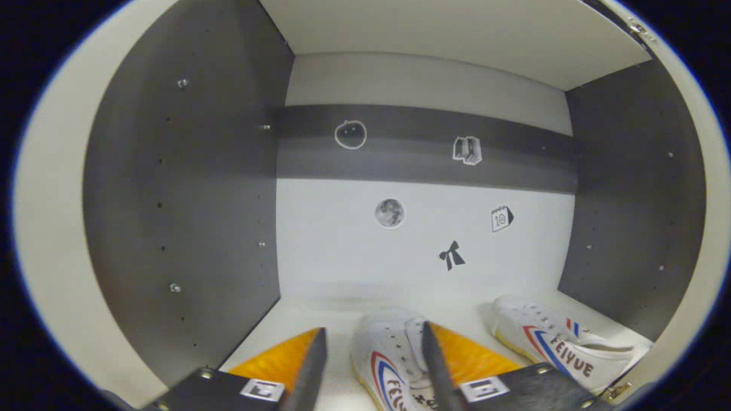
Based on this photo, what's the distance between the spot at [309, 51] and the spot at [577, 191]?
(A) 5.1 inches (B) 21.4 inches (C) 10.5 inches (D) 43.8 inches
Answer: B
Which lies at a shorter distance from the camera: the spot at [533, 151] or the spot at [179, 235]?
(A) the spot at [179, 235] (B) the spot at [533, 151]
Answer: A
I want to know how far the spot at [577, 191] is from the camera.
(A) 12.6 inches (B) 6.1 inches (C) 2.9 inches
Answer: A
